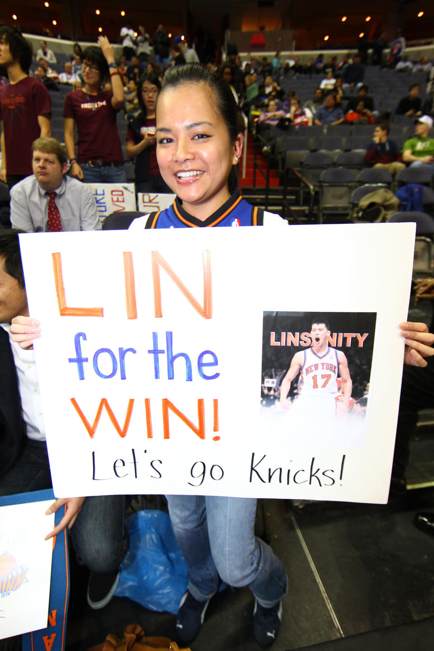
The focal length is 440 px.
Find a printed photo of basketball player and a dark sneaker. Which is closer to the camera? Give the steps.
Printed photo of basketball player: at (317, 375), depth ≈ 88.1 cm
Dark sneaker: at (190, 616), depth ≈ 131.0 cm
Comparison: 88.1 < 131.0
Closer to the camera: printed photo of basketball player
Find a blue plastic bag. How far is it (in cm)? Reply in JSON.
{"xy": [152, 563], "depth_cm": 143.0}
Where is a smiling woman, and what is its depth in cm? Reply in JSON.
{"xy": [212, 204], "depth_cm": 107.9}
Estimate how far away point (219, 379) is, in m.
0.917
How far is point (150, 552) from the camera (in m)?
1.450
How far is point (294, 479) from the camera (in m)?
0.969
